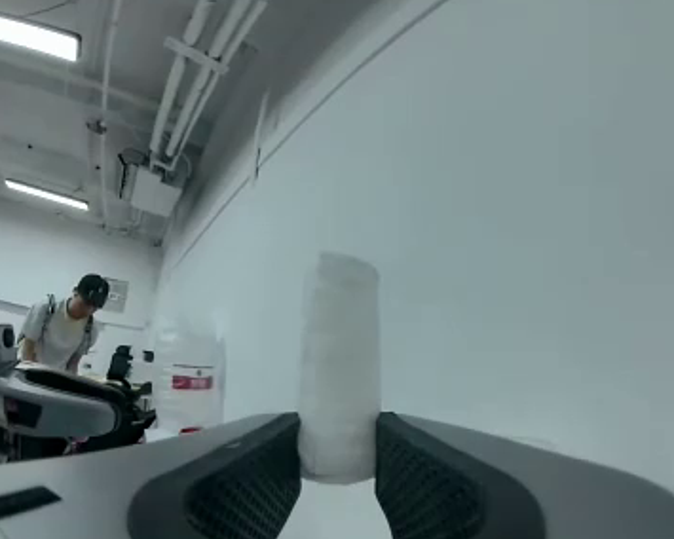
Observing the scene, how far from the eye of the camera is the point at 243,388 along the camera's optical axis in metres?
1.03

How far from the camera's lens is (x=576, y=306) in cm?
31.3

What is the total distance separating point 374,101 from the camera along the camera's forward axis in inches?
31.47

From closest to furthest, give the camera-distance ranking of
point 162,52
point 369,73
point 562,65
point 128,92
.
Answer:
point 562,65 → point 369,73 → point 162,52 → point 128,92

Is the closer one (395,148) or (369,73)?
(395,148)

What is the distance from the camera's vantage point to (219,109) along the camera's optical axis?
2.96 m

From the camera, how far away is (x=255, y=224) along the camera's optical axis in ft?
4.36

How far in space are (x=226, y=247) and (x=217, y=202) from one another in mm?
715

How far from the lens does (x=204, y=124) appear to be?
311.8 centimetres

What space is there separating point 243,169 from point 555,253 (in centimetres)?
176.2

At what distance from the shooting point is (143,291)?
16.967 ft

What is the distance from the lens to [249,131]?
1924mm

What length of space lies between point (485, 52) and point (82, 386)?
884 mm

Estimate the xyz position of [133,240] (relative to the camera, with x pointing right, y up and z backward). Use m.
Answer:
(-4.143, 0.609, -5.162)

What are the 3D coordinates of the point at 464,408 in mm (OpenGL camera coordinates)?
(197, -217, -398)

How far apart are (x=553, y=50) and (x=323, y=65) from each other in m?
1.10

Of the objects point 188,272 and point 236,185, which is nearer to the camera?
point 236,185

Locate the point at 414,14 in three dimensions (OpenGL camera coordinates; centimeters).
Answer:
(25.4, 84.4, -74.9)

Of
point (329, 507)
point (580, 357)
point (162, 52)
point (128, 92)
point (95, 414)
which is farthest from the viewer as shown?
point (128, 92)

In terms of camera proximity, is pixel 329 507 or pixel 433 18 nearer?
pixel 329 507

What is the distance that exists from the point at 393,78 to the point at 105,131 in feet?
9.23

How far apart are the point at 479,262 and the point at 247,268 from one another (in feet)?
3.40

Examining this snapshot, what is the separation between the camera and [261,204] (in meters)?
1.34
